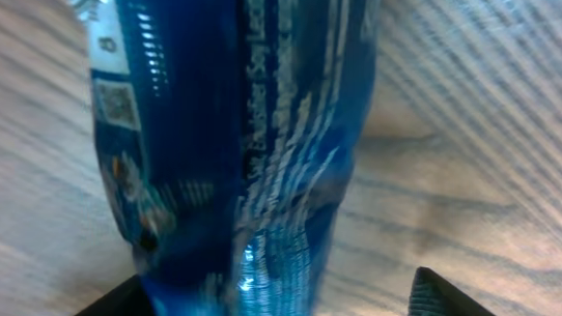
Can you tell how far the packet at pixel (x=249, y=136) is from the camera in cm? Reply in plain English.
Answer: The camera is separated from the packet at pixel (x=249, y=136) by 5.5 centimetres.
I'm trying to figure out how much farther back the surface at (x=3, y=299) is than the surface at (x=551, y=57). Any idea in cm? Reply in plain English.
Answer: In this image, the surface at (x=3, y=299) is behind the surface at (x=551, y=57) by roughly 6.4 centimetres.
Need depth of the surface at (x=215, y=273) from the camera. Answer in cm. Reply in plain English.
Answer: Judging by eye, the surface at (x=215, y=273) is 6.5 centimetres from the camera.
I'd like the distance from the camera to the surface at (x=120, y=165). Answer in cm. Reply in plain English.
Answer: The photo places the surface at (x=120, y=165) at a depth of 5.9 centimetres.
